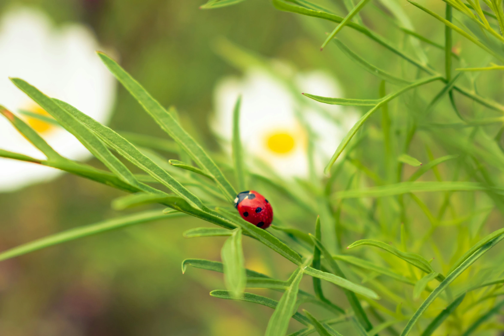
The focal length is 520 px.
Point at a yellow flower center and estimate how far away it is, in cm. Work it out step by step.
Position in the image: (38, 121)
Edge pixels: (30, 107), (47, 132)
Span in the image = √((47 − 30)² + (132 − 107)²) = 30 px
Actual span ≈ 1.4 cm
Depth = focal length × actual span ÷ span in the image = 520 × 1.4 ÷ 30 = 24.3 cm
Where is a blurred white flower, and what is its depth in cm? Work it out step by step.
Position in the image: (282, 119)
Edge pixels: (215, 101), (345, 134)
Span in the image = √((345 − 215)² + (134 − 101)²) = 134 px
Actual span ≈ 6.0 cm
Depth = focal length × actual span ÷ span in the image = 520 × 6.0 ÷ 134 = 23.3 cm
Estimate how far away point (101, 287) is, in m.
0.244
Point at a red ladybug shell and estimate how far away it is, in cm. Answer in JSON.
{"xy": [254, 208], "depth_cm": 7.6}
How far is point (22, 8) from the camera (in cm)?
23.7
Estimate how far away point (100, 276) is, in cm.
24.0
